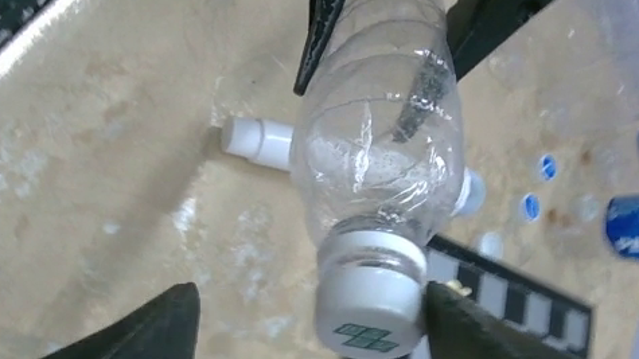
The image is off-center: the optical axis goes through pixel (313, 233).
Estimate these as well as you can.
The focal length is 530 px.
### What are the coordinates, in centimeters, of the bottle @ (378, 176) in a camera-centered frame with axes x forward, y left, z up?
15.2, -1.9, 1.6

